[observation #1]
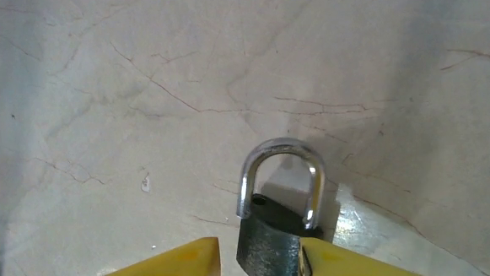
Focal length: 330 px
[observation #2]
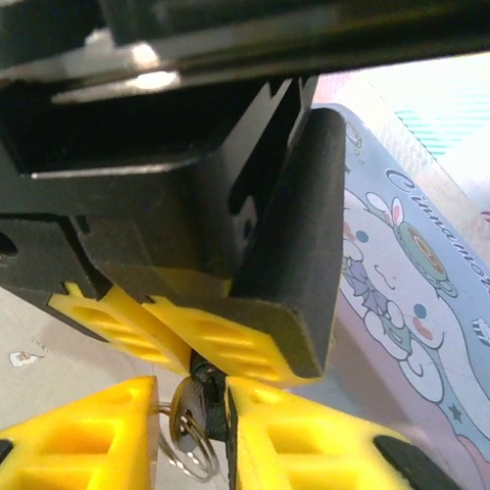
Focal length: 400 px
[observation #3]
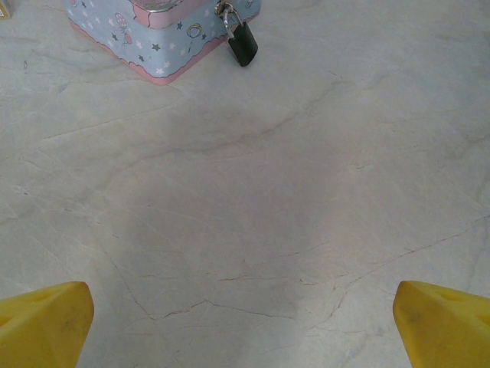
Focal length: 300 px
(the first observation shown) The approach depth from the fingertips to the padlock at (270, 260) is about 1.0 centimeters.
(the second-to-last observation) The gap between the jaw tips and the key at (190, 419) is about 0.6 centimeters.
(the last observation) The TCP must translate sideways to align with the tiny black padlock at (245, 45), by 0.4 centimeters to the right.
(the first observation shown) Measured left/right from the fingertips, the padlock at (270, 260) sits 0.4 centimeters to the right.
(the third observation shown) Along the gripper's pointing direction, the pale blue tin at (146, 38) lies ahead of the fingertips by 18.9 centimeters.
